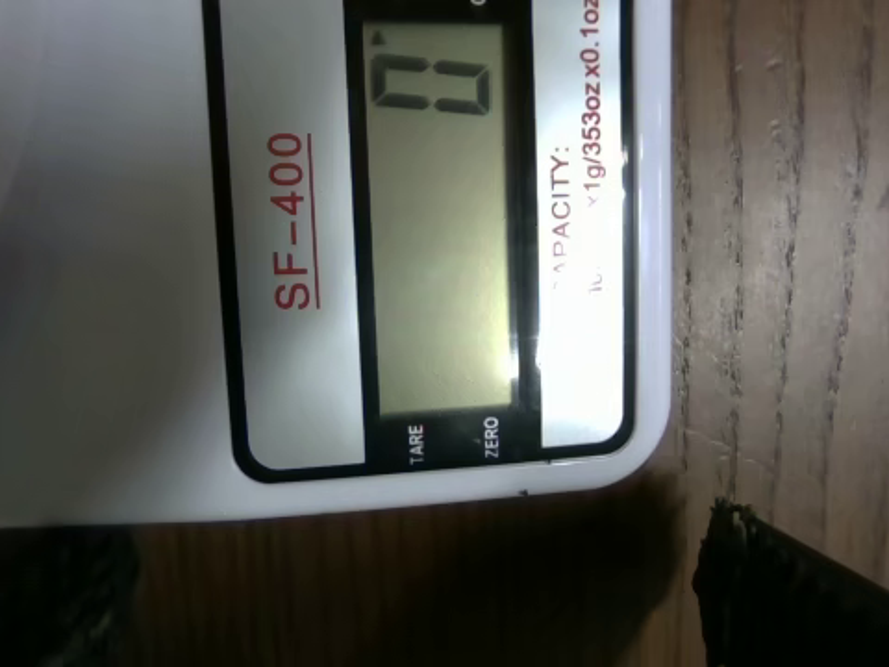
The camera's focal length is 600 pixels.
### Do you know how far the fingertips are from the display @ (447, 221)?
The display @ (447, 221) is located 2.0 inches from the end effector's fingertips.

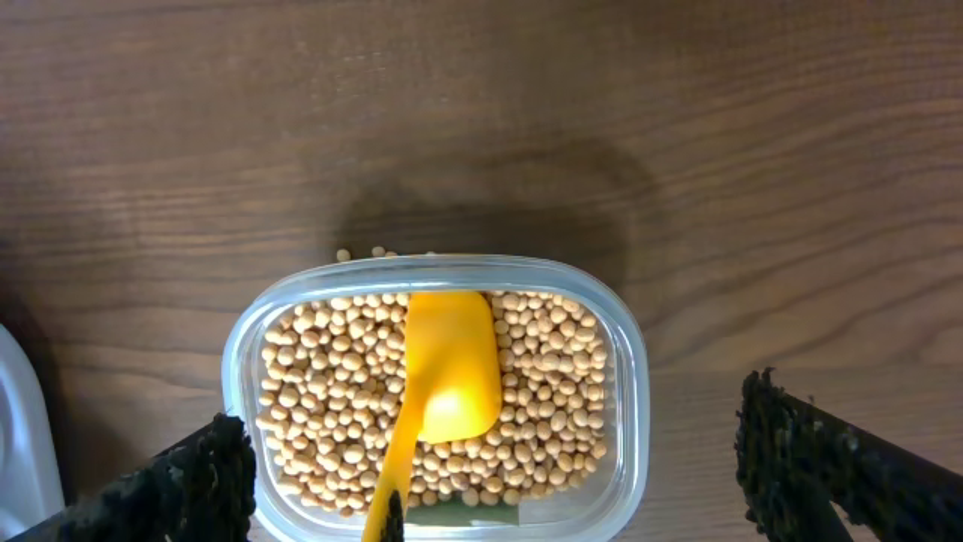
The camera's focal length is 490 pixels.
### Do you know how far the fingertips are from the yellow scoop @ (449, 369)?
The yellow scoop @ (449, 369) is located 3.4 inches from the end effector's fingertips.

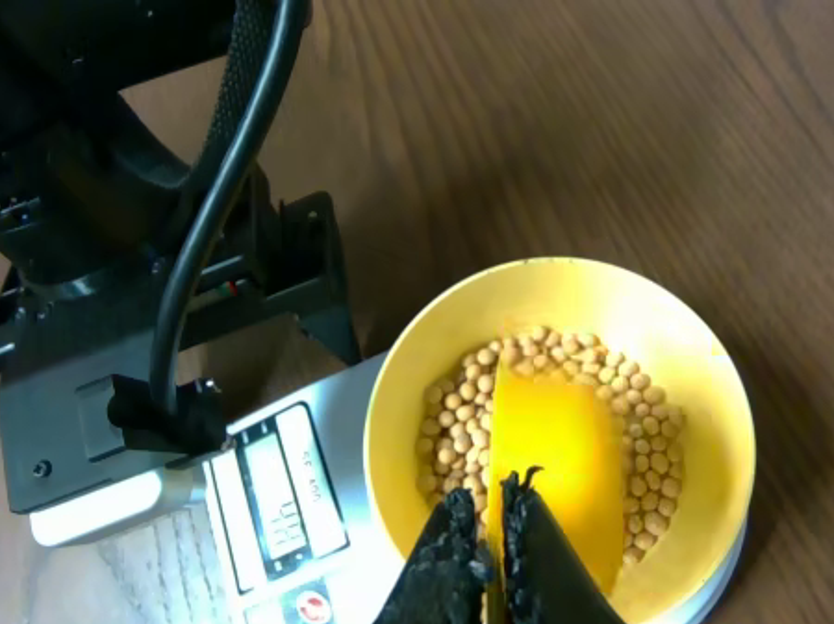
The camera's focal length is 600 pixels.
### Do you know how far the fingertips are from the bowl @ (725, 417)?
The bowl @ (725, 417) is located 4.6 inches from the end effector's fingertips.

